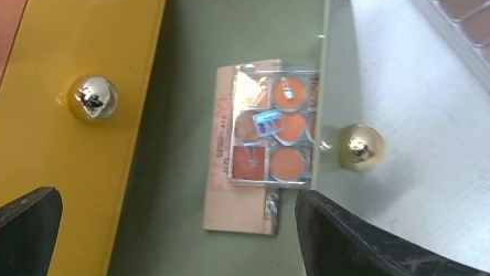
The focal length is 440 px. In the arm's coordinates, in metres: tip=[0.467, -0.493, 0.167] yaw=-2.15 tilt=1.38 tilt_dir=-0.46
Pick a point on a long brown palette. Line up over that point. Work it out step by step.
Long brown palette: at (485, 9)
Going straight down, the gripper lands at: (308, 266)
Error right in the image: about 0.122 m
Error up in the image: about 0.128 m
Image right, in the arm's axes = (cos(yaw), sin(yaw)) = (cos(-2.15), sin(-2.15)) = (-0.547, -0.837)
Image up, in the arm's axes = (-sin(yaw), cos(yaw)) = (0.837, -0.547)
Move = error right * image right + error up * image up = 0.122 * (-0.547, -0.837) + 0.128 * (0.837, -0.547) = (0.040, -0.172) m
New position = tip + move = (0.467, -0.493) + (0.040, -0.172) = (0.507, -0.665) m
Distance to move = sqrt(0.040^2 + (-0.172)^2) = 0.177 m
Lined up before the move (within 0.02 m)? 0.177 >= 0.02, so no
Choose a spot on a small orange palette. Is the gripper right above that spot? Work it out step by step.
Small orange palette: at (261, 140)
Going straight down, the gripper lands at: (308, 266)
Error right in the image: about -0.004 m
Error up in the image: about 0.063 m
Image right, in the arm's axes = (cos(yaw), sin(yaw)) = (cos(-2.15), sin(-2.15)) = (-0.547, -0.837)
Image up, in the arm's axes = (-sin(yaw), cos(yaw)) = (0.837, -0.547)
Move = error right * image right + error up * image up = -0.004 * (-0.547, -0.837) + 0.063 * (0.837, -0.547) = (0.055, -0.031) m
New position = tip + move = (0.467, -0.493) + (0.055, -0.031) = (0.522, -0.524) m
Distance to move = sqrt(0.055^2 + (-0.031)^2) = 0.063 m
Lined up (within 0.02 m)? 0.063 >= 0.02, so no
